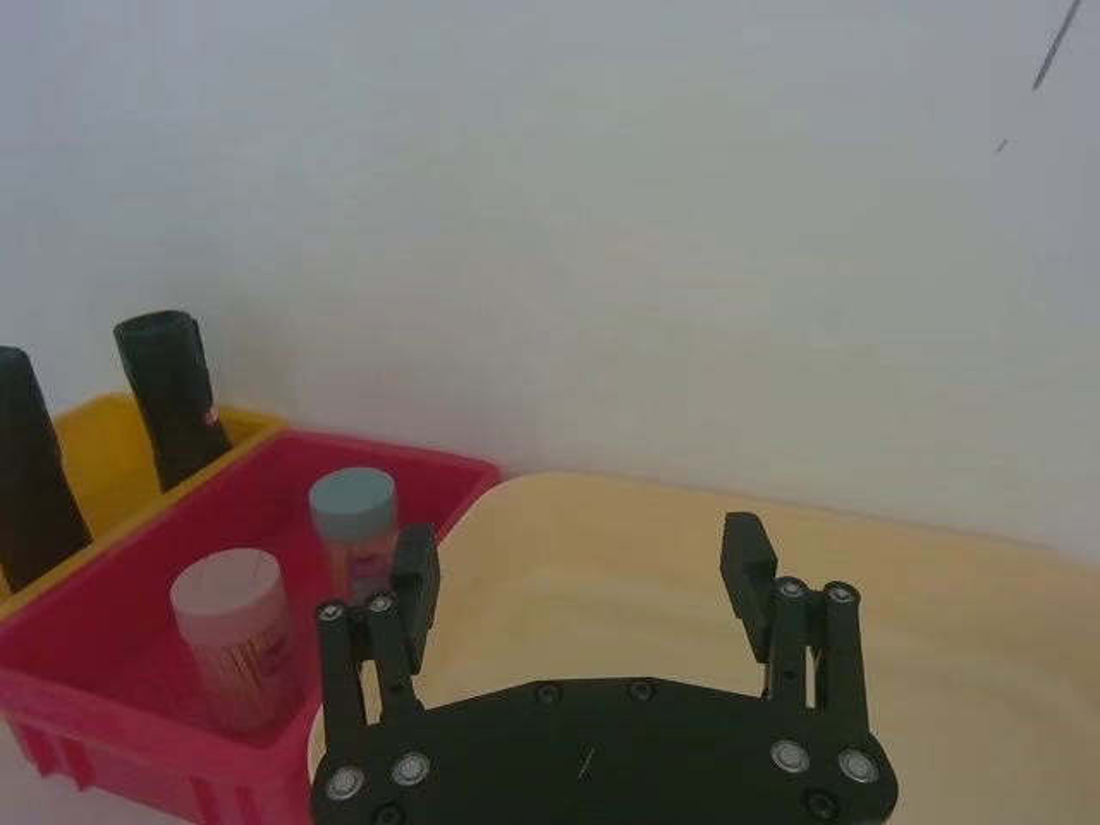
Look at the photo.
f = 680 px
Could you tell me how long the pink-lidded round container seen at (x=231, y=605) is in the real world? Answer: Around 0.090 m long.
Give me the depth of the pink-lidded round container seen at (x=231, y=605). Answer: About 0.309 m.
